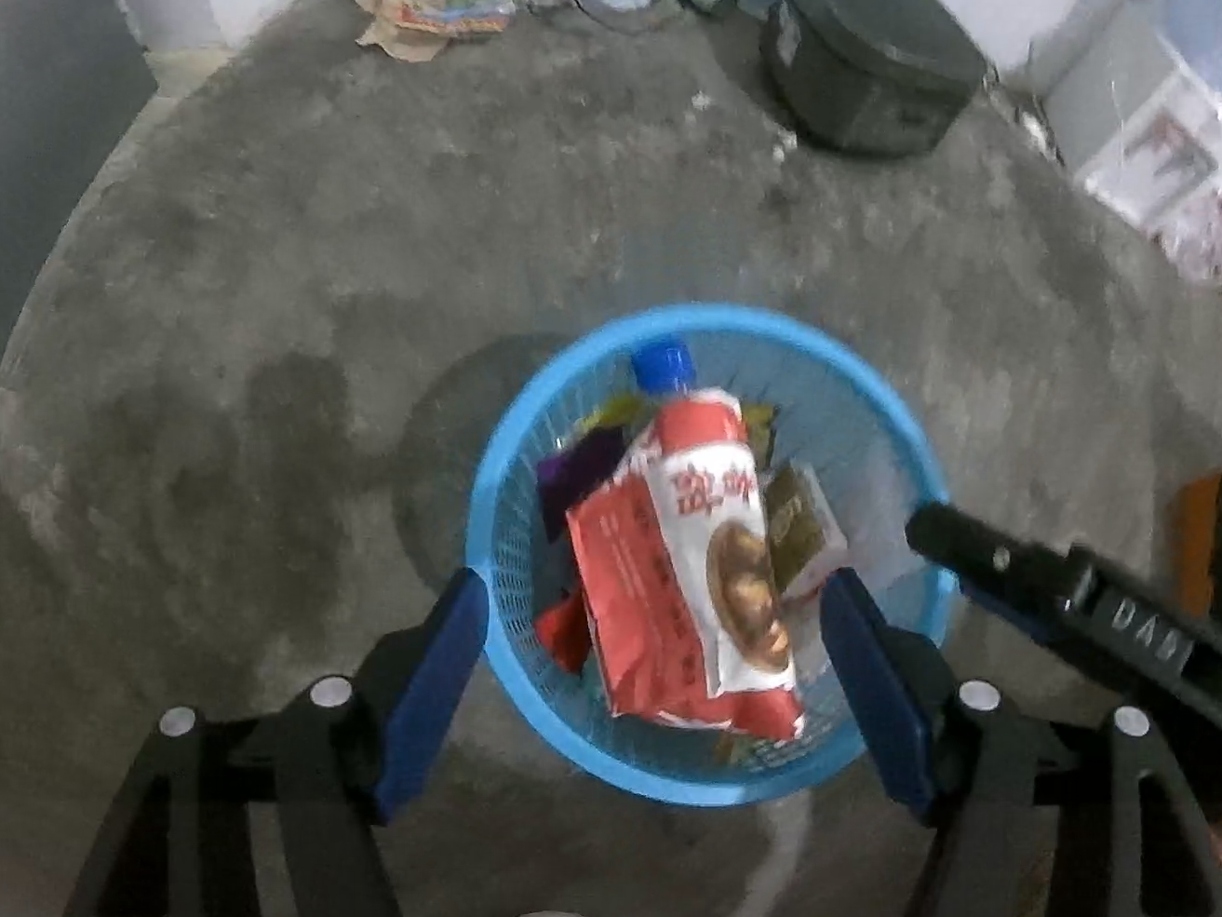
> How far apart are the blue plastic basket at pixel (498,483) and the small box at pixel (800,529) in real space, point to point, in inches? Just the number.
6.9
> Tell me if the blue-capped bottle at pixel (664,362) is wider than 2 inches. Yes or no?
no
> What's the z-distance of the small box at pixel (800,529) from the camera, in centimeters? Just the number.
32.4
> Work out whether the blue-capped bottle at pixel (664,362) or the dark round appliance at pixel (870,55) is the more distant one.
dark round appliance
